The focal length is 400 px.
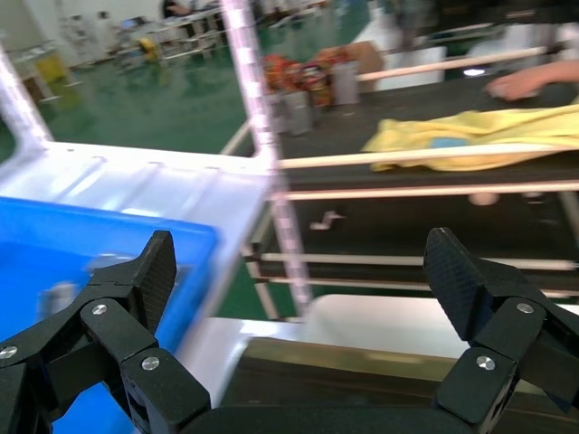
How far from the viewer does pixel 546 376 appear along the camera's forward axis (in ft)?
0.336

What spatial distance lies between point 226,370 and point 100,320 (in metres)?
0.653

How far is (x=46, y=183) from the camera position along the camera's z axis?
75.7 centimetres

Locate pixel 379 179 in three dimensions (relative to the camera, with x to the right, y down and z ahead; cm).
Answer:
(25.1, -10.5, 111.4)

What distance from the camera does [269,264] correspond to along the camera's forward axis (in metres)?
1.492

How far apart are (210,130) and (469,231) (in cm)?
300.8

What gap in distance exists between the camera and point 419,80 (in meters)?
1.722

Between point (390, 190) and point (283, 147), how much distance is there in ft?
1.448

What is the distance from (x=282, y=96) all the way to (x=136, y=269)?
141.9cm

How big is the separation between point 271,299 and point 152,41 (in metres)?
5.142

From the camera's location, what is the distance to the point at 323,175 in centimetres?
118.3

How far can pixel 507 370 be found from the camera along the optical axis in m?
0.084

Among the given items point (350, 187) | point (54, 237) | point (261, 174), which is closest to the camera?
point (54, 237)

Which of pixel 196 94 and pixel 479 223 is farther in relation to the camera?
pixel 196 94

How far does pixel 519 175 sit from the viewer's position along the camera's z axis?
1.011 m

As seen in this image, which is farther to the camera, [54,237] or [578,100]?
[578,100]

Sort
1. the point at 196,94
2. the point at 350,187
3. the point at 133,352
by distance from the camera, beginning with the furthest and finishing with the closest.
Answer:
the point at 196,94 > the point at 350,187 > the point at 133,352

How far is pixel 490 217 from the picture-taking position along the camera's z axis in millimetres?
1466

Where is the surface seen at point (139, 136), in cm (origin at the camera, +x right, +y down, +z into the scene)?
(-151.4, -80.8, 392.4)

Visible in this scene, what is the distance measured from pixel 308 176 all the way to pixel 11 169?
0.753m

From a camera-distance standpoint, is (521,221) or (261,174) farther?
(521,221)

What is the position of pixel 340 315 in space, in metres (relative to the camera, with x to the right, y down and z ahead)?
(0.096, 0.186, 0.746)

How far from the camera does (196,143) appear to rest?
12.255ft
